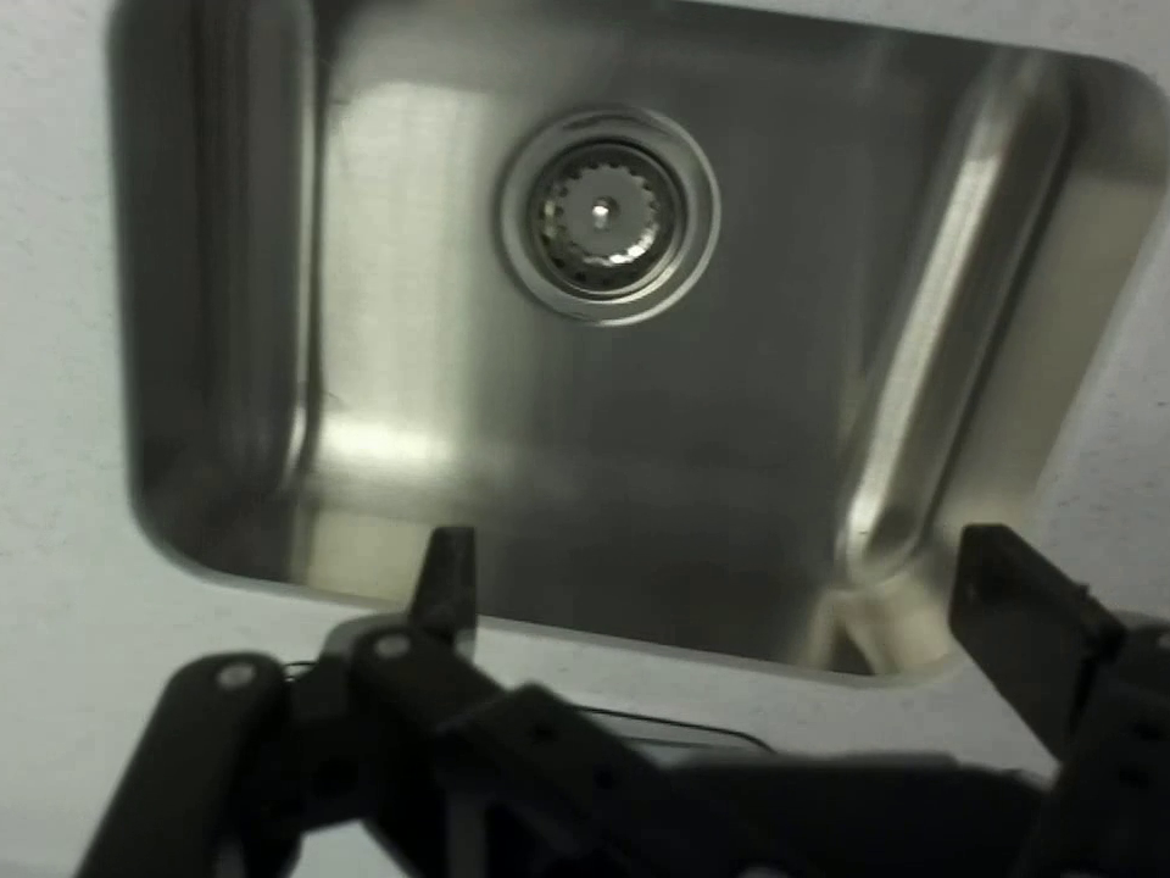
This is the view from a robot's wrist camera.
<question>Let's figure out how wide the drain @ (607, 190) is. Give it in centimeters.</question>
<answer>approx. 11.7 centimeters</answer>
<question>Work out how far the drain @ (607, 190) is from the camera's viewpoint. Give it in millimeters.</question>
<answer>approx. 483 millimeters</answer>
